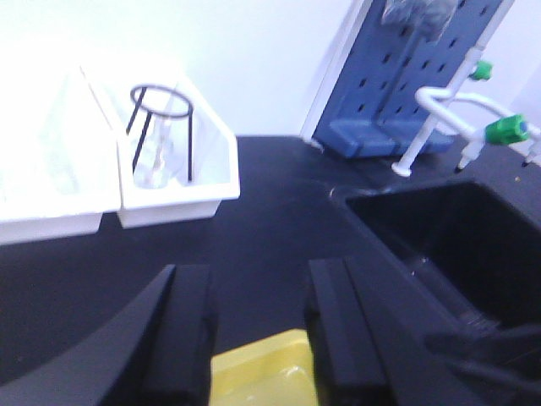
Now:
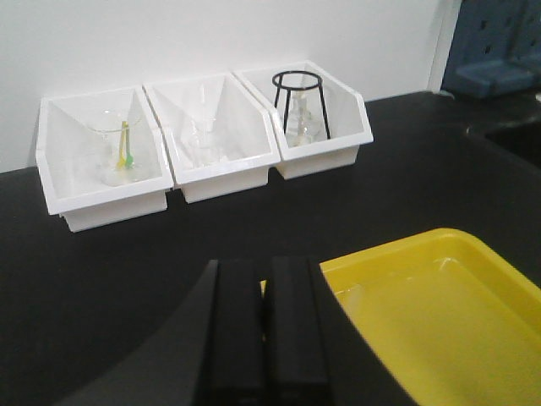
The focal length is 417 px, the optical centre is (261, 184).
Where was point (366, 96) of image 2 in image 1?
[238, 129]
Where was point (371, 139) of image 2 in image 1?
[236, 195]
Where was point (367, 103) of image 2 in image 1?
[239, 139]
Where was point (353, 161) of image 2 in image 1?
[212, 214]
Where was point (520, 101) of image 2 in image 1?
[379, 167]
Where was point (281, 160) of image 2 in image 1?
[121, 207]
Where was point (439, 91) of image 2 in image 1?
[310, 140]
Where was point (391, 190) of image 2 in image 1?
[248, 259]
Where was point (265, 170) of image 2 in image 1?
[96, 216]
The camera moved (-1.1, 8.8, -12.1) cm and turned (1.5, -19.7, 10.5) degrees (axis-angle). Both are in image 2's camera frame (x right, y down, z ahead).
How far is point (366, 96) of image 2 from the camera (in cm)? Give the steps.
Match in image 1: (238, 129)
Lens distortion: small
Corrected for the turn = (238, 129) rotated by (-1.5, 19.7, -10.5) degrees = (375, 130)
Shift in y = 130 − 96 = 34 px
Pixels from centre = 130 − 184 = -54 px
Depth = (focal length × move down − pixels from centre × move ahead) ÷ shift = (417 × 8.8 − (-54) × (-12.1)) ÷ 34 = (3669.6 − 653.4) ÷ 34 = 3016.2 ÷ 34 = 88.7 cm
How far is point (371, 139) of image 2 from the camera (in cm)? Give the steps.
Match in image 1: (236, 195)
Lens distortion: small
Corrected for the turn = (236, 195) rotated by (-1.5, 19.7, -10.5) degrees = (386, 198)
Shift in y = 198 − 139 = 59 px
Pixels from centre = 198 − 184 = 14 px
Depth = (focal length × move down − pixels from centre × move ahead) ÷ shift = (417 × 8.8 − 14 × (-12.1)) ÷ 59 = (3669.6 − (-169.4)) ÷ 59 = 3839 ÷ 59 = 65.1 cm
